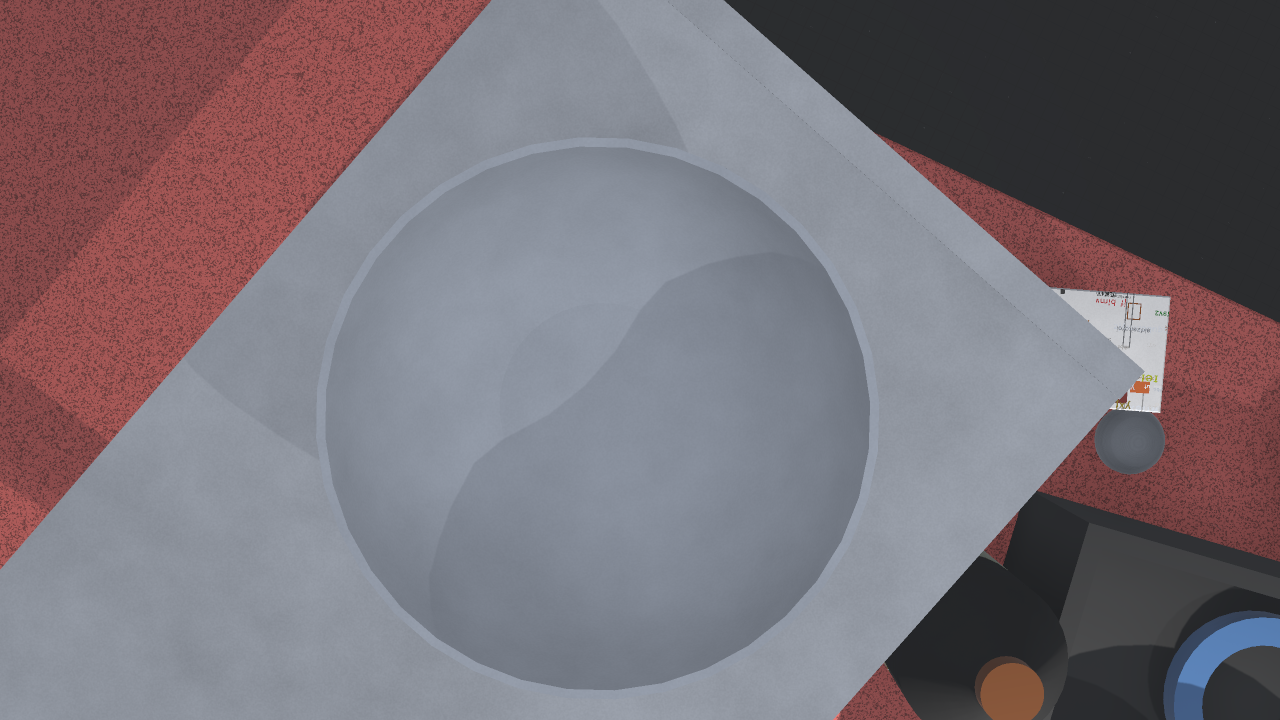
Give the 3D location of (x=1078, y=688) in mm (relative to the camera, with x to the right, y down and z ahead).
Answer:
(280, 210, 1185)

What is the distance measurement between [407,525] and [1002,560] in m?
0.630

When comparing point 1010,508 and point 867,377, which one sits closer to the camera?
point 867,377

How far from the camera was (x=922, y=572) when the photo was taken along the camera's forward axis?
678 millimetres

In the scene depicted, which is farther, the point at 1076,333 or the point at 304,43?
the point at 304,43

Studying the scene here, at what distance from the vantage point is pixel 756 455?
2.175 ft

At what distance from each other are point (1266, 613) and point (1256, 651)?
27 mm

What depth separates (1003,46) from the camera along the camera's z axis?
1.938 m

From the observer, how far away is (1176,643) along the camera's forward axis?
3.881 ft

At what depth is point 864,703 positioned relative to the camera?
46.80 inches

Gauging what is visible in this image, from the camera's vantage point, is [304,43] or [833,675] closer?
[833,675]

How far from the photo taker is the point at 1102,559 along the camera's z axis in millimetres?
1181

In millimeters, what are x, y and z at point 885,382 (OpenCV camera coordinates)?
(89, 8, 675)

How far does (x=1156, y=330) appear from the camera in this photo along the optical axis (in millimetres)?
997

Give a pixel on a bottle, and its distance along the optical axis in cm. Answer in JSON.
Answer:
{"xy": [983, 651], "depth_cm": 90.2}

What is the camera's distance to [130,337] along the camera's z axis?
1.182 meters

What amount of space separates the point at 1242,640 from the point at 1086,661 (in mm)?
96

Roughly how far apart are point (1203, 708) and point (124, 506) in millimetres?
765
